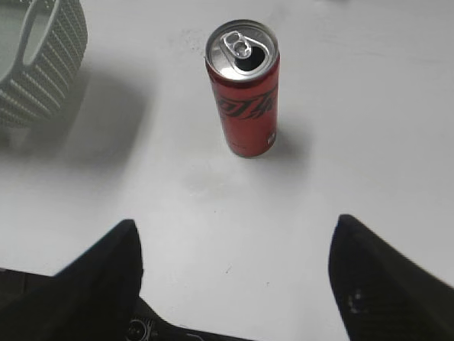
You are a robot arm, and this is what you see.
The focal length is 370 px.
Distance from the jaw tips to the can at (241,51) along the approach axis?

17.8 cm.

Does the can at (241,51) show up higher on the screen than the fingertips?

Yes.

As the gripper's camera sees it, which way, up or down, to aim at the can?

Up.

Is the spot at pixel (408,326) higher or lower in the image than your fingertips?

Lower.

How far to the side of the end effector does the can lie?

0.7 cm to the right.

